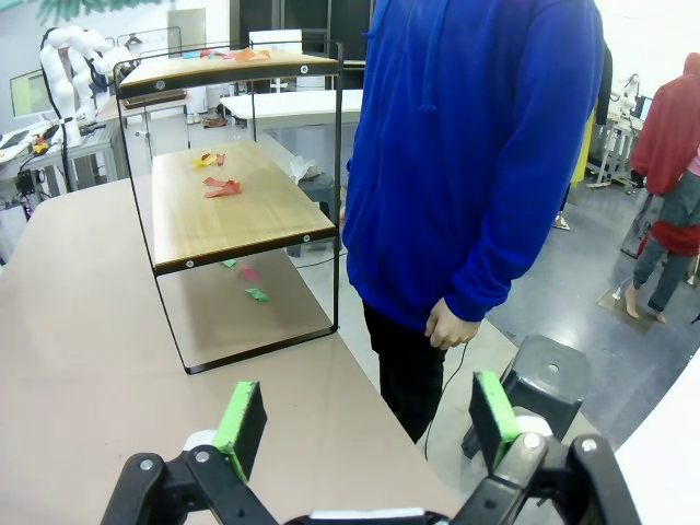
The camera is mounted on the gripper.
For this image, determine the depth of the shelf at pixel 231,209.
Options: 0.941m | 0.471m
0.471m
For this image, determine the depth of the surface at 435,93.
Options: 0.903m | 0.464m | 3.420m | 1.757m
0.464m
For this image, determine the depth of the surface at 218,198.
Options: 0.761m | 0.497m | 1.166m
0.497m
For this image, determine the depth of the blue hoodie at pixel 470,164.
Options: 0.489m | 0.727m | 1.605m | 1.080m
0.489m
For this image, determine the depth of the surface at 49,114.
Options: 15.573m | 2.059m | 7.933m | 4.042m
2.059m
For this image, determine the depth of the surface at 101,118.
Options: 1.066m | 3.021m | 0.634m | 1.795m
1.795m
